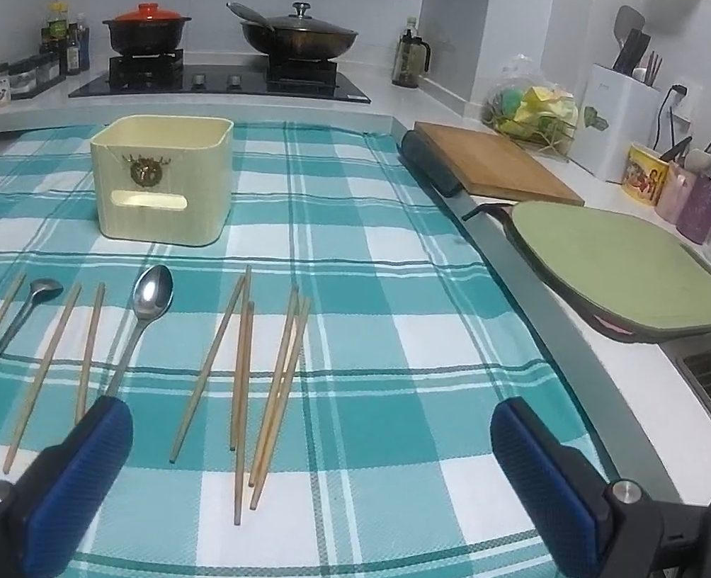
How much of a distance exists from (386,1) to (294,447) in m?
1.445

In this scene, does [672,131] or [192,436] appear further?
[672,131]

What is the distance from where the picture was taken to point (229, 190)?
538mm

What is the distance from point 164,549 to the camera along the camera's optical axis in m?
0.220

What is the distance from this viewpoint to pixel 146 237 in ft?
1.590

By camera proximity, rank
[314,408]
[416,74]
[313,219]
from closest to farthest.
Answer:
[314,408], [313,219], [416,74]

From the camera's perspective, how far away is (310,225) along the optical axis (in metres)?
0.575

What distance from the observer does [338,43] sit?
1.001 metres

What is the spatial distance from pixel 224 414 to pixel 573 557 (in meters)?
0.296

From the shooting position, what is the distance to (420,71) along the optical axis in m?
1.277

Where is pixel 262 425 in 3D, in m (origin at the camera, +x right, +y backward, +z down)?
(-0.070, -0.317, 0.105)

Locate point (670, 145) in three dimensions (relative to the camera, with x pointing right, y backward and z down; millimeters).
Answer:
(715, -746, -303)

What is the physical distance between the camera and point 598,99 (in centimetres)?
81.3

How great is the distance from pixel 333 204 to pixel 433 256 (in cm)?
17.6

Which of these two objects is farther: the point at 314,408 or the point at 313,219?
the point at 313,219

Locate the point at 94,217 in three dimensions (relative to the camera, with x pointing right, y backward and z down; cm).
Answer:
(-35.5, -51.4, -9.7)

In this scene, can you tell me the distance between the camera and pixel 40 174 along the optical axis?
23.33 inches

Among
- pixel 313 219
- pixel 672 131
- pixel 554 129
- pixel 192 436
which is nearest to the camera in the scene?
pixel 192 436

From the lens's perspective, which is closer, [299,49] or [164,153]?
[164,153]

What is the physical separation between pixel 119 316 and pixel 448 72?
3.664ft

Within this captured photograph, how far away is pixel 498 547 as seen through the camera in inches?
10.21

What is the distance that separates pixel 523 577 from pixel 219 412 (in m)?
0.264

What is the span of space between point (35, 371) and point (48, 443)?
0.081 meters
